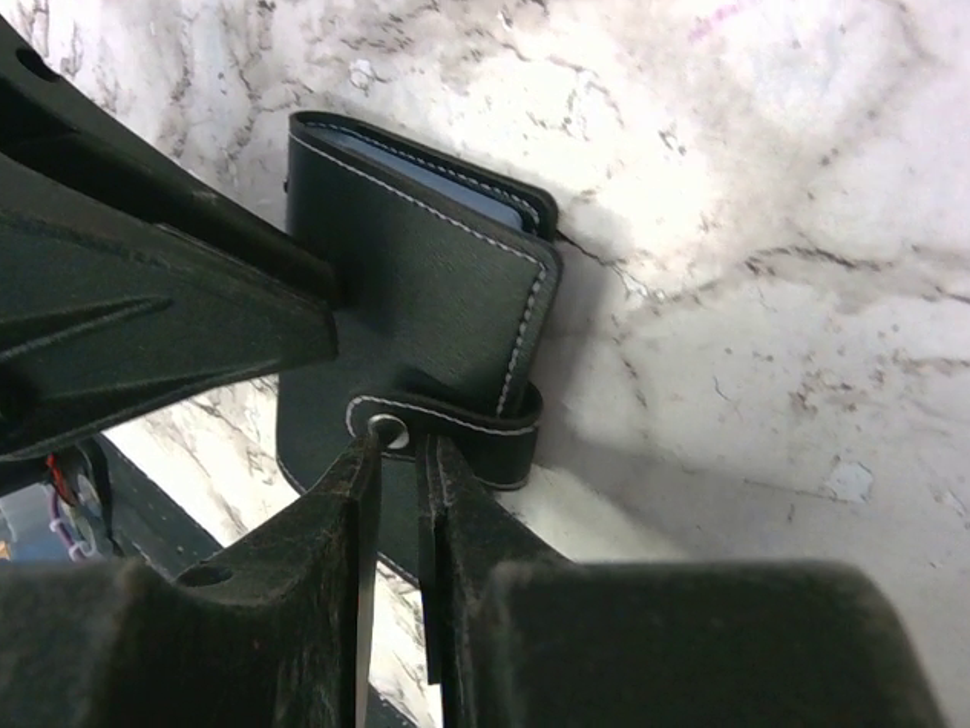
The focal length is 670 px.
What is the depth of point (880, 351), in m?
0.100
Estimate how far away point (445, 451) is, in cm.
13.0
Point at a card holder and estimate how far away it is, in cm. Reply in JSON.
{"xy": [429, 230], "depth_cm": 13.6}
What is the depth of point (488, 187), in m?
0.135
